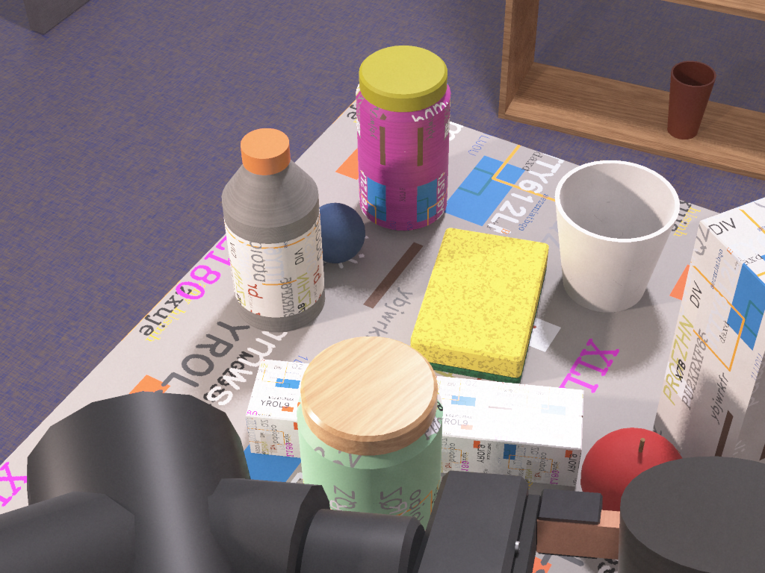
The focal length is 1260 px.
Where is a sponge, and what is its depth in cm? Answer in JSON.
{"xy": [481, 305], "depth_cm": 83.1}
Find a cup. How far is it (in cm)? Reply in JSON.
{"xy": [617, 215], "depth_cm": 87.4}
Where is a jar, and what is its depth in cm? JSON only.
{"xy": [372, 427], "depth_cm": 60.9}
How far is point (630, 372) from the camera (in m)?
0.82
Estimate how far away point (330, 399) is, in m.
0.62
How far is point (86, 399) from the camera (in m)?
0.81
